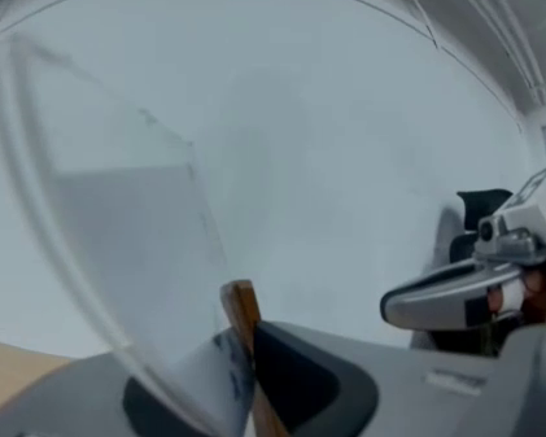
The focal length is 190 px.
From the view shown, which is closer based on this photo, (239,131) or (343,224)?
(239,131)

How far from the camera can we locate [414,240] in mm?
667

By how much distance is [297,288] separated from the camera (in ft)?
1.70

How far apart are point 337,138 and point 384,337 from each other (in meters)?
0.70

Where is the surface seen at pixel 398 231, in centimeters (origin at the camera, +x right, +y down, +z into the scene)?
(43.5, 4.1, 64.2)

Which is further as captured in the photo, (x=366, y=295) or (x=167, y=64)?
(x=366, y=295)

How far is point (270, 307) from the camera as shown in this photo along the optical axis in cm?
49.2

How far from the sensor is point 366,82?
63.7cm

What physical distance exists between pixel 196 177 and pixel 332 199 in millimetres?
374

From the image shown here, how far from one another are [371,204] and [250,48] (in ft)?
1.99

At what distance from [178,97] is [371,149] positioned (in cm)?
60.2

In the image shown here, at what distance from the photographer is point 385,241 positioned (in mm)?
619

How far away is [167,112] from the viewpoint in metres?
0.42

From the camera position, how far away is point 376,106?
2.112 feet

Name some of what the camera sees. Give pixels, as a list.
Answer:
- clear sheet (125, 235)

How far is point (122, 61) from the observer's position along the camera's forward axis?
0.37 meters

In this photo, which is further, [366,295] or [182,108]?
[366,295]

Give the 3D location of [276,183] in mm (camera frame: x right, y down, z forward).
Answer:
(11, -91, 508)
